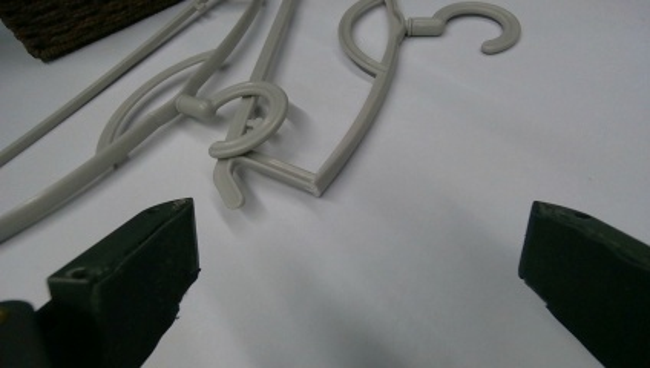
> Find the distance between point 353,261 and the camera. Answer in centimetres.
15.8 centimetres
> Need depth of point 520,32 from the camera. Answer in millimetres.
243 millimetres
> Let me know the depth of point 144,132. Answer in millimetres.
225 millimetres
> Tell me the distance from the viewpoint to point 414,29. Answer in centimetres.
25.3 centimetres
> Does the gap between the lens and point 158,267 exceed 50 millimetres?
Yes
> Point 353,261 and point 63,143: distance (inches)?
8.9 inches
